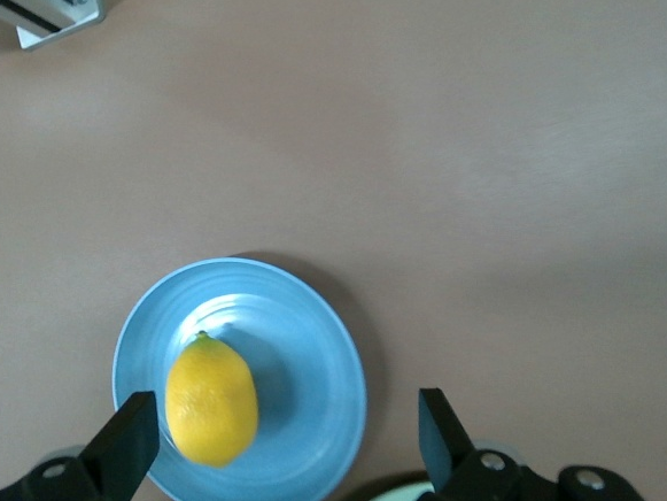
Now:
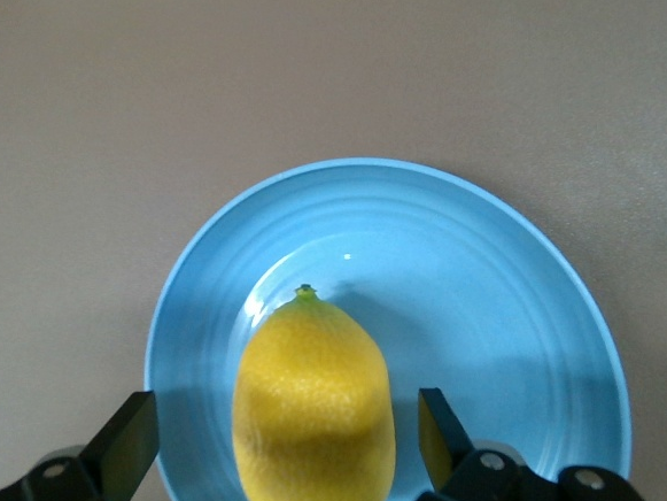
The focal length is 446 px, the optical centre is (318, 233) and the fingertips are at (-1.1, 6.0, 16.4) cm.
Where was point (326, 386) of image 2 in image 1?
[210, 387]
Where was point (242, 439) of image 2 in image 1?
[172, 411]
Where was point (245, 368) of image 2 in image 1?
[169, 378]
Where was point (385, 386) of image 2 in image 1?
[246, 381]
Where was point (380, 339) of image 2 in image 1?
[246, 353]
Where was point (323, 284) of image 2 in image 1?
[215, 324]
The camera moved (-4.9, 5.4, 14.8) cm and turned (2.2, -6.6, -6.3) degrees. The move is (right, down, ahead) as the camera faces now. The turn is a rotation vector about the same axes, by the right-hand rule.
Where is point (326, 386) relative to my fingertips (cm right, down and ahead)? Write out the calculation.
Match in image 1: (210, 387)
Lens distortion: small
Corrected for the turn = (210, 387) rotated by (-2.2, 6.6, 6.3) degrees = (245, 393)
Parallax in x = 245 - 326 = -81 px
Pixels from centre = 245 - 318 = -73 px
Depth = (focal length × move right - pixels from centre × move ahead) / parallax = (446 × (-4.9) - (-73) × 14.8) / (-81) = (-2185.4 - (-1080.4)) / (-81) = -1105 / (-81) = 13.6 cm
Right of the camera = (x - centre x) × depth / focal length = (326 - 318) × 13.6 / 446 = 0.2 cm
Down from the camera = (y - centre y) × depth / focal length = (386 - 233) × 13.6 / 446 = 4.7 cm
Offset = (right, down, depth) - fingertips = (0.2, 4.7, 13.6) - (-1.1, 6.0, 16.4) = (1.3, -1.3, -2.8) cm
Would closing now pinch that exact spot? maybe
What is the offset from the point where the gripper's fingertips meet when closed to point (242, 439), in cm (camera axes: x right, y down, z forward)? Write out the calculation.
Match in image 1: (172, 411)
Lens distortion: small
Corrected for the turn = (172, 411) rotated by (-2.2, 6.6, 6.3) degrees = (206, 411)
Parallax in x = 206 - 242 = -36 px
Pixels from centre = 206 - 318 = -112 px
Depth = (focal length × move right - pixels from centre × move ahead) / parallax = (446 × (-4.9) - (-112) × 14.8) / (-36) = (-2185.4 - (-1657.6)) / (-36) = -527.8 / (-36) = 14.7 cm
Right of the camera = (x - centre x) × depth / focal length = (242 - 318) × 14.7 / 446 = -2.5 cm
Down from the camera = (y - centre y) × depth / focal length = (439 - 233) × 14.7 / 446 = 6.8 cm
Offset = (right, down, depth) - fingertips = (-2.5, 6.8, 14.7) - (-1.1, 6.0, 16.4) = (-1.4, 0.8, -1.7) cm
Would closing now pinch that exact spot? yes
